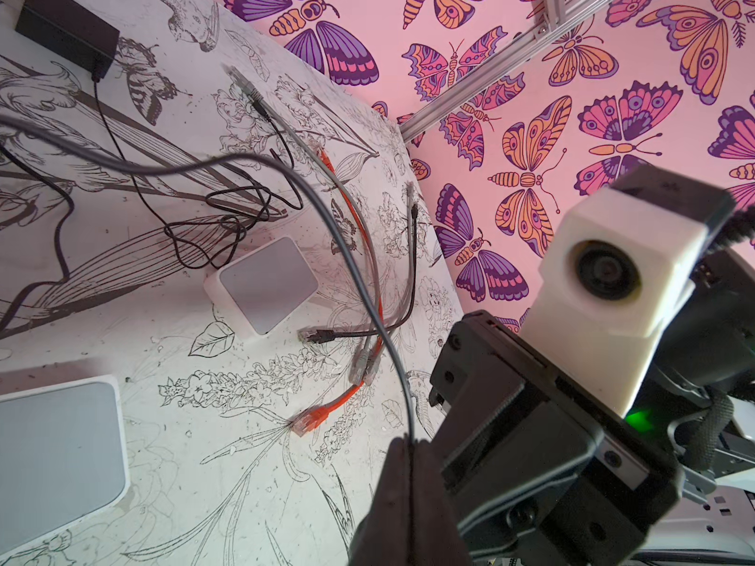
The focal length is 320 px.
(1) If a plate must go to the left of both the switch and the black plug in the image, which one must it go beside, the switch or the black plug?
(A) the switch (B) the black plug
Solution: (A)
(2) Which is safer from a crop that removes the top part of the photo, the switch or the black plug?
(A) the switch (B) the black plug
Solution: (A)
(3) If the switch had to be moved to sit on the centre marker, should it go right or left?
(A) right (B) left
Solution: (A)
(4) Should a hand pushing the black plug toward the gripper rest on its right side, camera's view?
(A) yes (B) no
Solution: (B)
